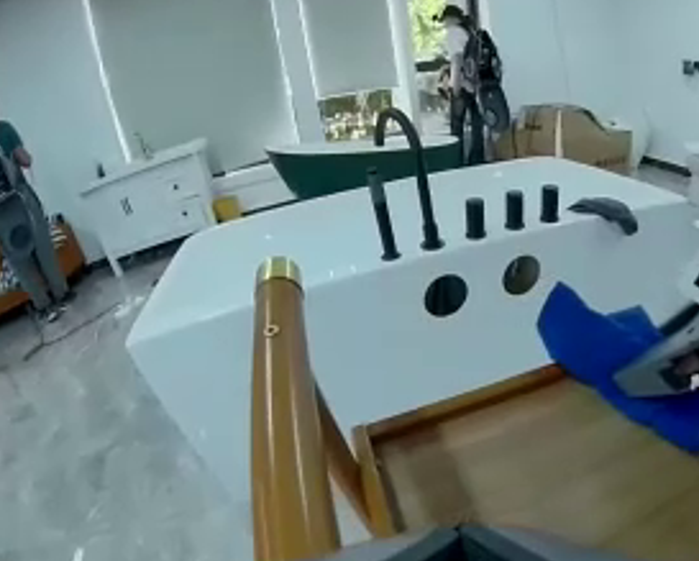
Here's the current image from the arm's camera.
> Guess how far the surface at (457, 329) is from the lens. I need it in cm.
It's 90.4 centimeters away.
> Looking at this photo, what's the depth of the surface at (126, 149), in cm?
341.6 centimeters or so.
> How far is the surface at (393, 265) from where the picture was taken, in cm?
About 81.7 centimeters.
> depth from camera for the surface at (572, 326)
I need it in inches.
Somewhere near 10.4 inches.
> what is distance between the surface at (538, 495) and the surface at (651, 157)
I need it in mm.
About 4429 millimeters apart.
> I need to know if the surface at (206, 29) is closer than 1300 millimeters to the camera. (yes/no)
no
